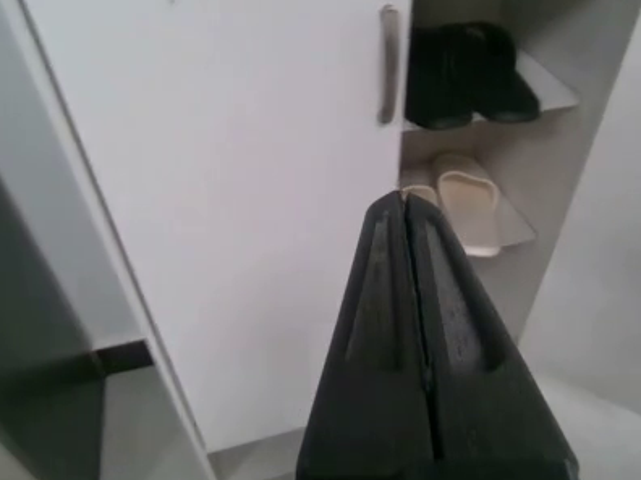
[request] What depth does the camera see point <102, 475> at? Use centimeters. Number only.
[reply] 87.5
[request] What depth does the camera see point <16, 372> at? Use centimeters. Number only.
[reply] 65.8
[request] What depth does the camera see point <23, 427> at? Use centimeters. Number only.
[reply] 64.8
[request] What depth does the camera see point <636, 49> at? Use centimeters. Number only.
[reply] 45.6
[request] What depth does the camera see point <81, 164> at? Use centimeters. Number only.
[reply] 38.7
